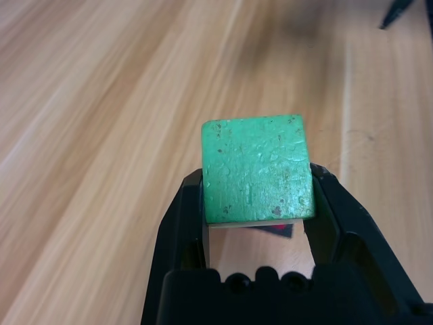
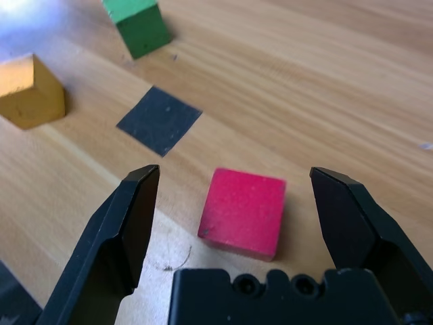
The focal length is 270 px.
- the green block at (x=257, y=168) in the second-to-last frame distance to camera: 101 millimeters
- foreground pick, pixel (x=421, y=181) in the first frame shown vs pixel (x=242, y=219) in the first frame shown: Pixel (x=242, y=219) in the first frame shown
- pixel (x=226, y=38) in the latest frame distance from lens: 253 millimeters
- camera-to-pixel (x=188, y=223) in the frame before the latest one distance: 87 millimeters
